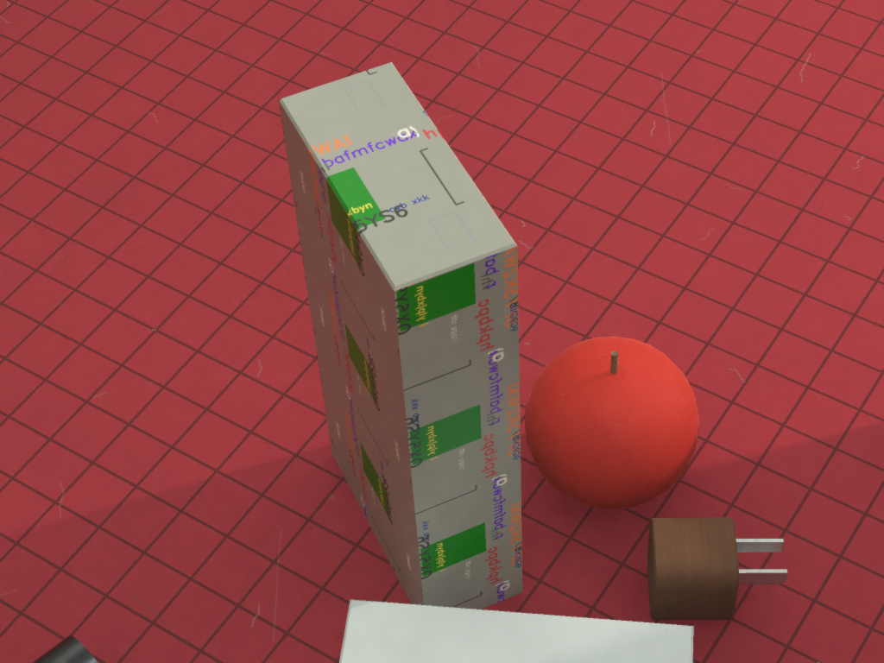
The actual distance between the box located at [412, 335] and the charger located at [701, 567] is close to 0.159 m.
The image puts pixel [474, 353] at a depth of 0.521 m.
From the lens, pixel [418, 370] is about 0.515 m away.
